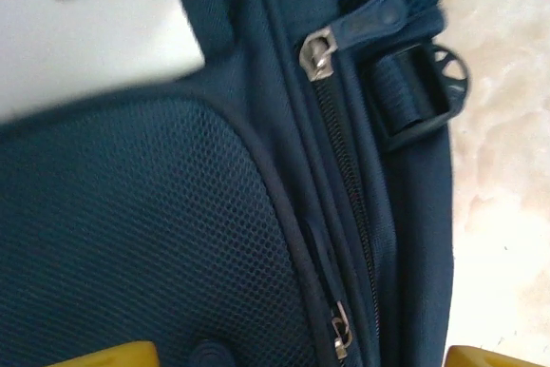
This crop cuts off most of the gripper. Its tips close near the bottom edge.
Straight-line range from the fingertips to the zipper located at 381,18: 0.113 m.
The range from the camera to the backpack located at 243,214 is 0.107 m.
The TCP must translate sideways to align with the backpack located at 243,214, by 0.016 m to the left.
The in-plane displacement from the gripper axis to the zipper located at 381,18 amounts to 0.027 m to the right and 0.080 m up.
